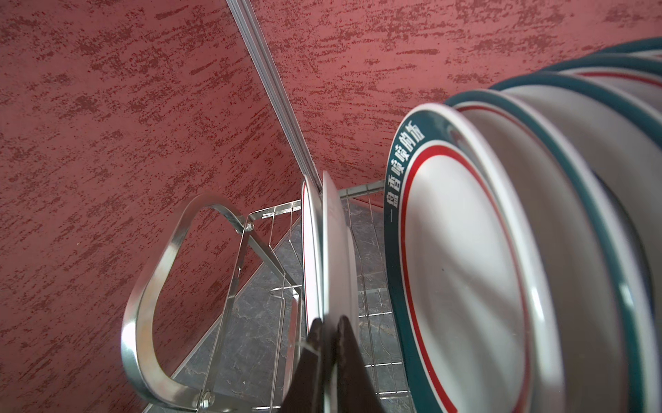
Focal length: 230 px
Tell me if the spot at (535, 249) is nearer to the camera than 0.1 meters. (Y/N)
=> Y
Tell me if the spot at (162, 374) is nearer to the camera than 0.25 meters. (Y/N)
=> Y
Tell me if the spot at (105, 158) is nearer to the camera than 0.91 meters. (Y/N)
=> Y
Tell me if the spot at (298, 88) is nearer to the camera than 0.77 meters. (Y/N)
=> Y
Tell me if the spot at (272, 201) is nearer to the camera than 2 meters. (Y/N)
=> Y
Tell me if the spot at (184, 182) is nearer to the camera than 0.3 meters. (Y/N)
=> N
